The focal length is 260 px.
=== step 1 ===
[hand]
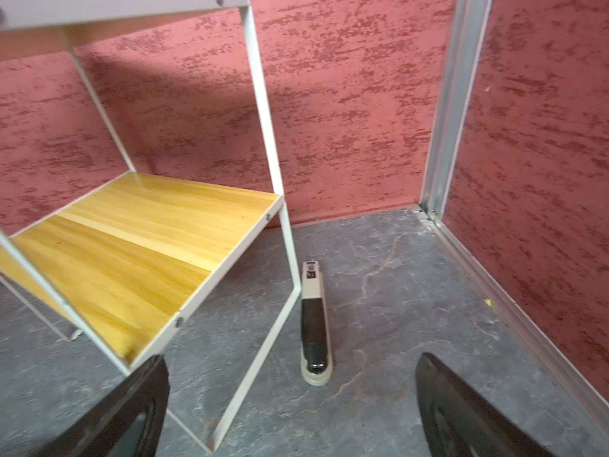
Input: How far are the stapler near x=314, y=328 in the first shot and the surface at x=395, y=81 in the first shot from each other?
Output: 0.380 metres
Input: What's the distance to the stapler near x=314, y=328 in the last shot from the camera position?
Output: 0.280 metres
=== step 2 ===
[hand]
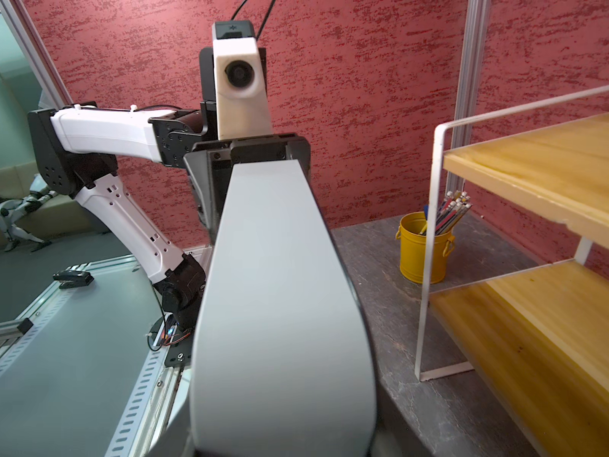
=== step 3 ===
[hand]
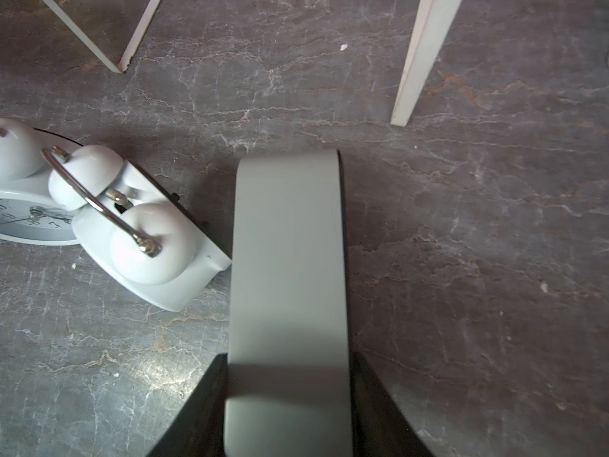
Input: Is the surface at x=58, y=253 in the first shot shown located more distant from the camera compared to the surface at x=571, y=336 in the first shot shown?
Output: no
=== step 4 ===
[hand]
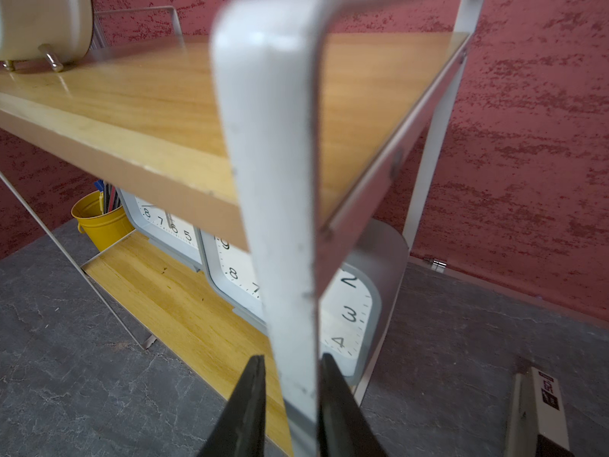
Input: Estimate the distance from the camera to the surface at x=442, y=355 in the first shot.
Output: 0.308 metres
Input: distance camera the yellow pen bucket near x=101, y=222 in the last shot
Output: 0.409 metres
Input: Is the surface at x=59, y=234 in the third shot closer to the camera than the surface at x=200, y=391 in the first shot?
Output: yes
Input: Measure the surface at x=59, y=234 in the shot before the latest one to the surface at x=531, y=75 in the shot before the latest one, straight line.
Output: 0.397 metres
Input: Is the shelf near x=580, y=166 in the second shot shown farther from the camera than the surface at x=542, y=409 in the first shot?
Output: no
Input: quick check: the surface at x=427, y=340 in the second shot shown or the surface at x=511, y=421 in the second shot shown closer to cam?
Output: the surface at x=511, y=421 in the second shot shown
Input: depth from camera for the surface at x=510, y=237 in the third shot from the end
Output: 0.673 metres
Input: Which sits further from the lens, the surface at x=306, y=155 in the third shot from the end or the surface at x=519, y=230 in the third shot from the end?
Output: the surface at x=519, y=230 in the third shot from the end
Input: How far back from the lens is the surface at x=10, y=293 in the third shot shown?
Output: 0.211 metres
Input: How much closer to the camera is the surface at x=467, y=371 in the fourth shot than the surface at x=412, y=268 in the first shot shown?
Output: 0.063 metres
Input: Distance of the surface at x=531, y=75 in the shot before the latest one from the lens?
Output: 0.215 metres
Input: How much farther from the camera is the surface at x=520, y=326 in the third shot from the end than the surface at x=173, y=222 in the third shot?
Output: 0.175 metres
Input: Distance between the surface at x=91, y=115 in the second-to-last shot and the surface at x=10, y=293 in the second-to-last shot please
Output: 0.171 metres
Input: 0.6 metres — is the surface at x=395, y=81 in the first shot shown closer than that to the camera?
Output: yes
